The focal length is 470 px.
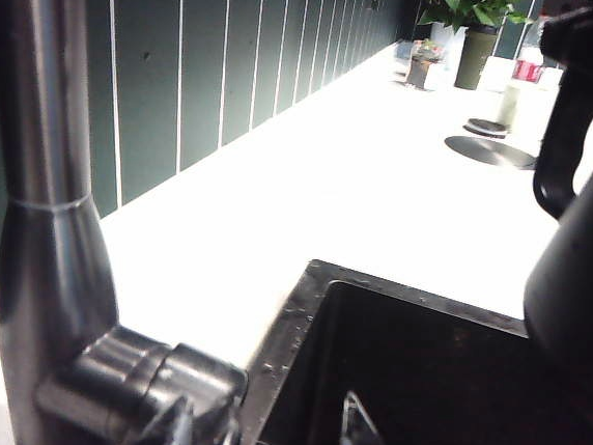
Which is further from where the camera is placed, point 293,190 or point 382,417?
point 293,190

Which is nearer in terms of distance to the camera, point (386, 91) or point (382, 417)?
point (382, 417)

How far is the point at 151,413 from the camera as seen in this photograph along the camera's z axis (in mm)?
161

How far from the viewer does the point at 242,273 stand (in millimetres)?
389

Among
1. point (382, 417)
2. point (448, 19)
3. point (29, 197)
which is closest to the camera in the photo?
point (29, 197)

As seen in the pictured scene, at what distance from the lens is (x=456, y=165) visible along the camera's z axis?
2.330 ft

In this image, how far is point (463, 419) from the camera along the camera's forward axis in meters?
0.401

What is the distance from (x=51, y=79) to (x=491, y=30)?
1.470m

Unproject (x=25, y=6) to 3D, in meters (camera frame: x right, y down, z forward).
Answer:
(-0.069, -0.055, 0.123)

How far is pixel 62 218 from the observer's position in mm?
153

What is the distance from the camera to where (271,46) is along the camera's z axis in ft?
1.765

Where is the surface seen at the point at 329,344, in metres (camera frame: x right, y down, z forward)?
(0.028, 0.106, 0.404)

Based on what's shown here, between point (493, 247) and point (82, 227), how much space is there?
431 millimetres

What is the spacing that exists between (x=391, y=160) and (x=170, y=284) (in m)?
0.425

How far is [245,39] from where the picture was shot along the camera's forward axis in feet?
1.536

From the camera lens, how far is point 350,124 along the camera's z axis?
83.3 cm

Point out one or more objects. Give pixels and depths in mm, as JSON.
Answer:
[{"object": "potted plant", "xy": [476, 17], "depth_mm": 1418}, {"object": "mug", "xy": [590, 266], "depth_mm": 125}, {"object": "white desk", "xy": [315, 183], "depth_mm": 578}, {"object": "sink", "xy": [410, 369], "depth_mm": 398}]

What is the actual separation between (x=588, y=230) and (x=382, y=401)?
329 millimetres
